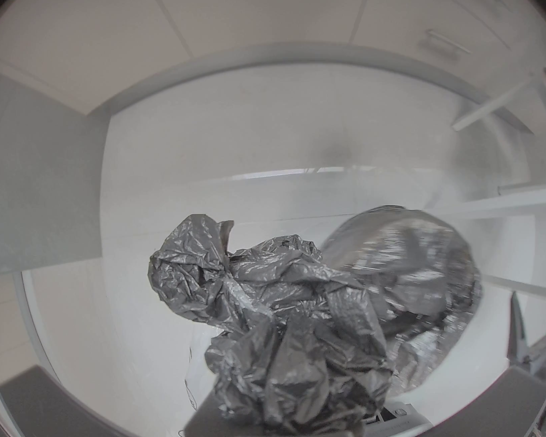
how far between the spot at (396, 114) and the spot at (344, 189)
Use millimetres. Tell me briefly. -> Best guess: 291 mm.
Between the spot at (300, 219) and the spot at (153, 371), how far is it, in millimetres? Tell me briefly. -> I get 723 mm.
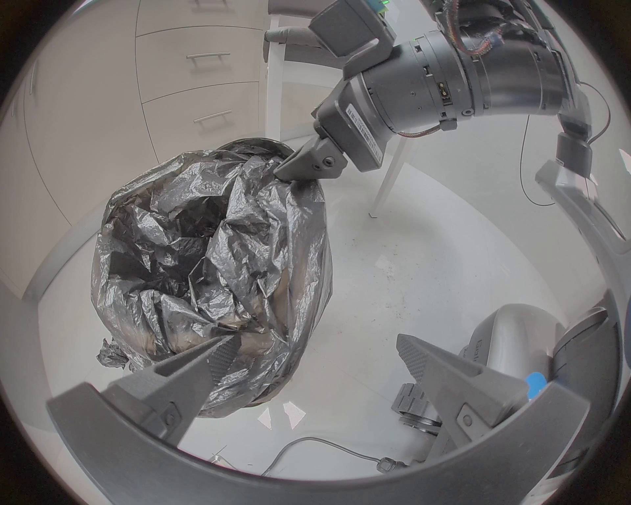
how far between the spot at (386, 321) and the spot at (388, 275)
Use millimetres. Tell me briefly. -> Best guess: 129 mm.
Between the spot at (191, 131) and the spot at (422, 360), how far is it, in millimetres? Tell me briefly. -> I get 774 mm.
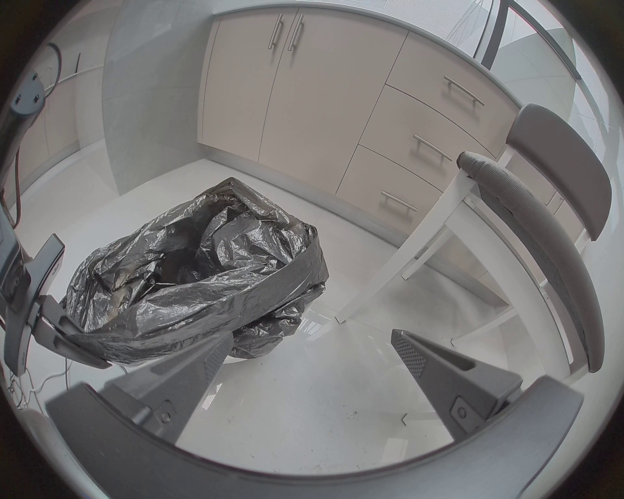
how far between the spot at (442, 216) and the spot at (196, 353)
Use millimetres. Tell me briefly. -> Best guess: 273 mm.
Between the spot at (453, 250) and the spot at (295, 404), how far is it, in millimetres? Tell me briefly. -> I get 799 mm.
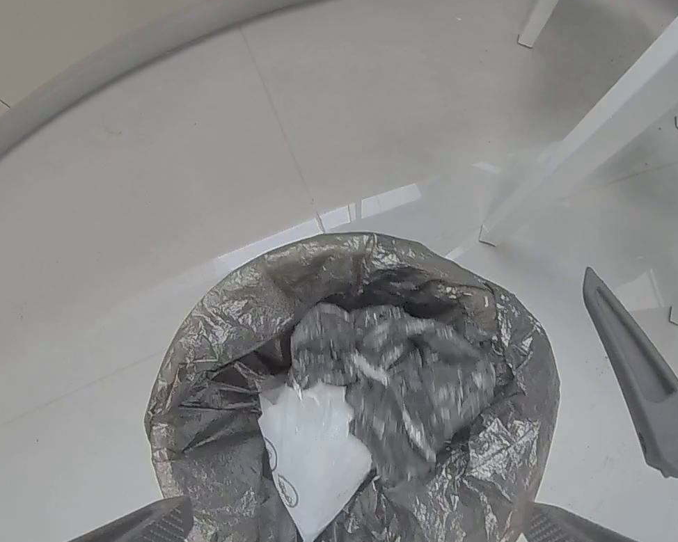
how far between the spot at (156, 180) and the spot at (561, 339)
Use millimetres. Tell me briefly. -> Best guess: 596 mm.
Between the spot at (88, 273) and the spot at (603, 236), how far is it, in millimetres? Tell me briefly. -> I get 740 mm.
